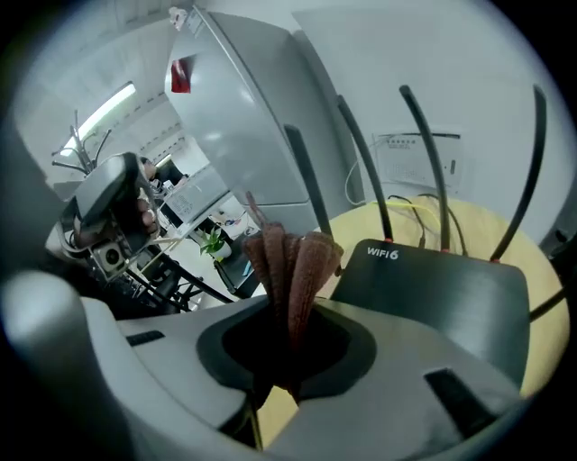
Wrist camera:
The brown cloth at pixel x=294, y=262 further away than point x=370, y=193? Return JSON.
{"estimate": false}
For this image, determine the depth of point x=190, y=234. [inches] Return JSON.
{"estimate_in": 37.2}
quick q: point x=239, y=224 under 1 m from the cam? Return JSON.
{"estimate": false}
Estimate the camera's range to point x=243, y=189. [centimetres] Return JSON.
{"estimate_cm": 66.3}
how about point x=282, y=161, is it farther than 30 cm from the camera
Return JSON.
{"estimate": true}
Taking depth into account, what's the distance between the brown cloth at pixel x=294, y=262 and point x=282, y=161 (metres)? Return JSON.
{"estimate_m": 0.402}
